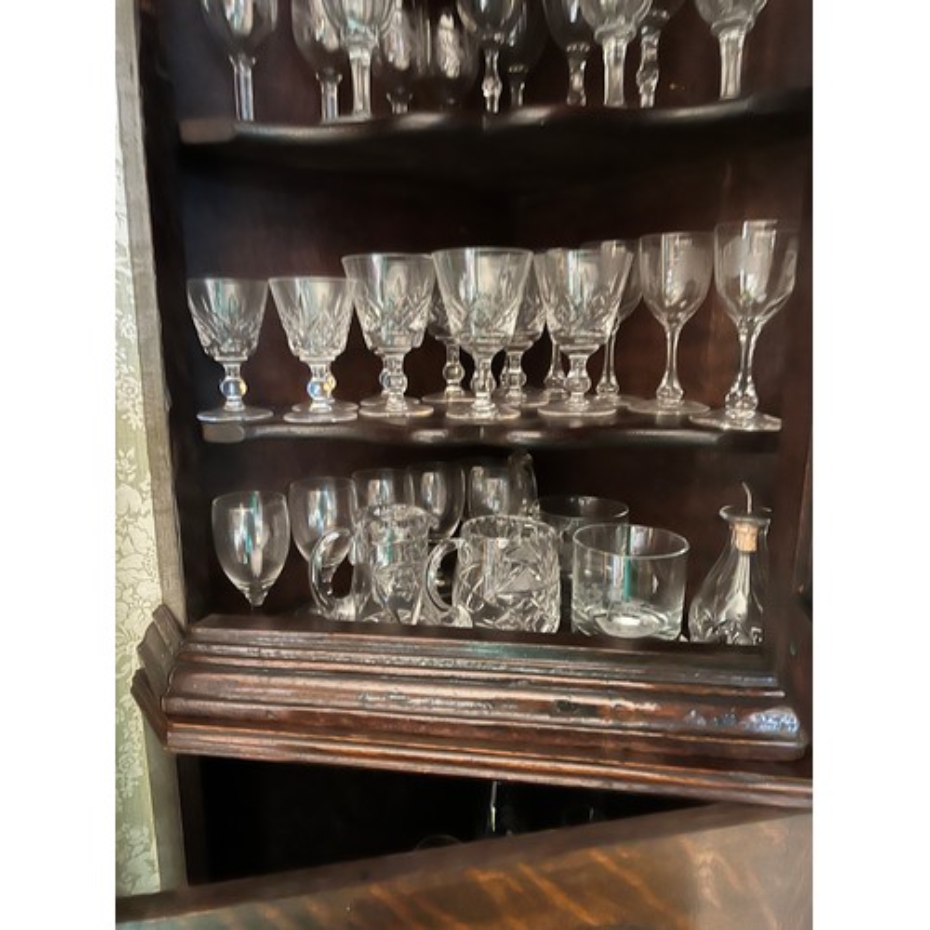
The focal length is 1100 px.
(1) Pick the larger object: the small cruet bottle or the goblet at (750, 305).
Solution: the goblet
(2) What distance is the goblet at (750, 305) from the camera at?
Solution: The camera is 83.0 cm from the goblet at (750, 305).
